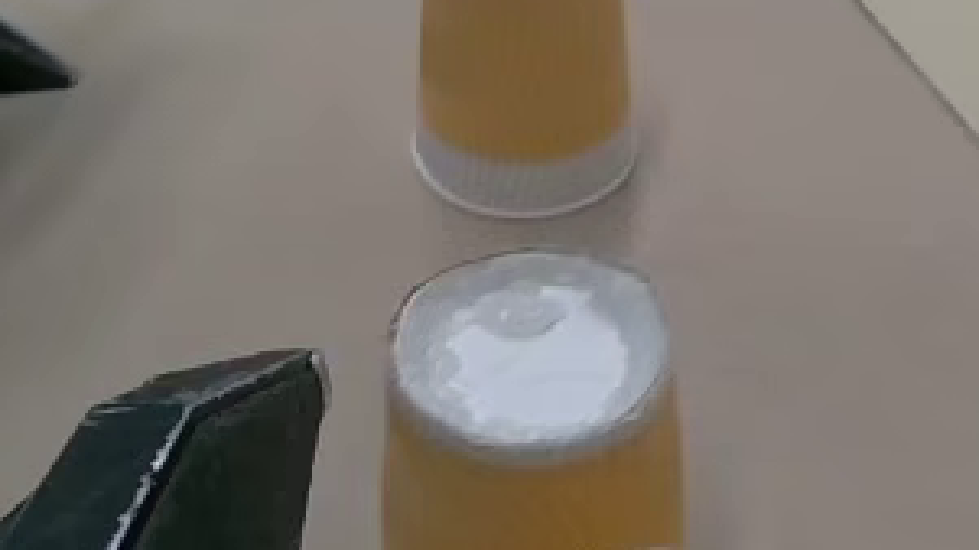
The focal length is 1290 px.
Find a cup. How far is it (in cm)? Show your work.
Pixel: (525, 138)
Opposite edges: (424, 37), (626, 37)
Span in pixels = 626 − 424 = 202 px
Real span ≈ 5.8 cm
Distance from the camera = focal length × real span / span in pixels = 1290 × 5.8 / 202 = 37.0 cm
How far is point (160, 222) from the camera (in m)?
0.380
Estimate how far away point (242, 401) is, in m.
0.083
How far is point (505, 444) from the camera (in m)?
0.225
